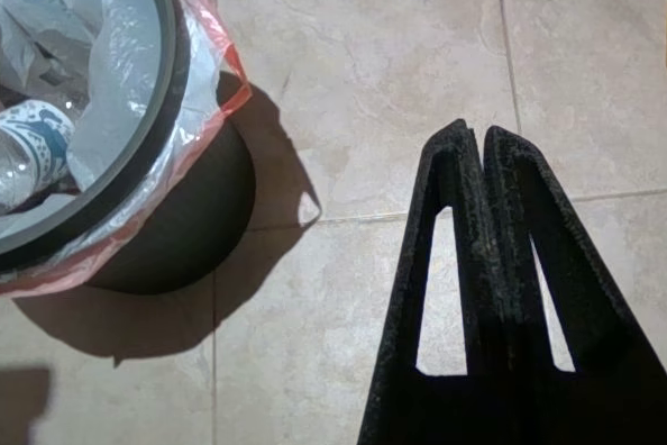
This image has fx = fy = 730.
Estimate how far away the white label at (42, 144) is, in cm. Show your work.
Actual size ~ 6.2 cm
Opposite edges: (15, 106), (65, 175)
Size in pixels = sqrt((65 - 15)**2 + (175 - 106)**2) = 85 px
Depth = focal length * actual size / size in pixels = 730 * 6.2 / 85 = 53.2 cm
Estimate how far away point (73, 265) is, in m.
0.455
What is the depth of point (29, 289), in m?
0.465
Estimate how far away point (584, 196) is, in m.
0.701
